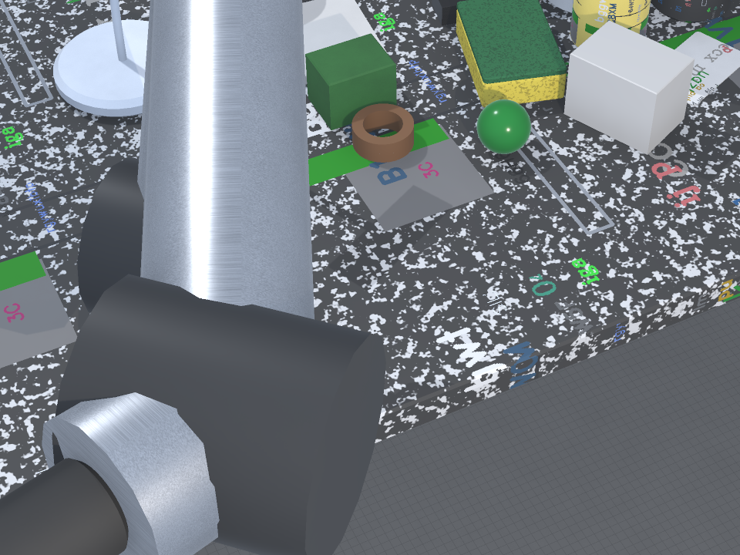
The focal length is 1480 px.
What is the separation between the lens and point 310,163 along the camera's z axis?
1178 mm

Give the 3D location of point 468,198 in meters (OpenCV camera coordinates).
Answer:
(0.076, -0.061, 1.147)

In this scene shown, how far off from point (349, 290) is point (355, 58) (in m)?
0.213

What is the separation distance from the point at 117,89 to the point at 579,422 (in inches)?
32.39

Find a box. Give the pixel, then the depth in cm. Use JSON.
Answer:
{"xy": [628, 86], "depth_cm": 114.6}

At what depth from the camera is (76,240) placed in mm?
1123

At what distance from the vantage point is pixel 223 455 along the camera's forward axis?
2.005 ft

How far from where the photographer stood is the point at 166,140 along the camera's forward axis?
2.373 ft

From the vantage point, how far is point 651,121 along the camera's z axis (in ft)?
3.778

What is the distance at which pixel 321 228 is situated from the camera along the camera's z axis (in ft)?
3.700

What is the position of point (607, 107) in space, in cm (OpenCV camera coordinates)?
(18.8, -13.4, 117.5)

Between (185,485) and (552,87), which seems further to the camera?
(552,87)

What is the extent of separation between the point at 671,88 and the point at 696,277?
0.160m

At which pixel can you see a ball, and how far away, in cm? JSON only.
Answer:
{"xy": [503, 126], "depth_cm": 115.0}

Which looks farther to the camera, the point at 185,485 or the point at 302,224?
the point at 302,224

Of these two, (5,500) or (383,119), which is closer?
(5,500)

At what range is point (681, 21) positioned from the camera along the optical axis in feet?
4.238

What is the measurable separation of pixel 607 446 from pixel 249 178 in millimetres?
1166

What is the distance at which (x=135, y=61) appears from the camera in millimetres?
1242
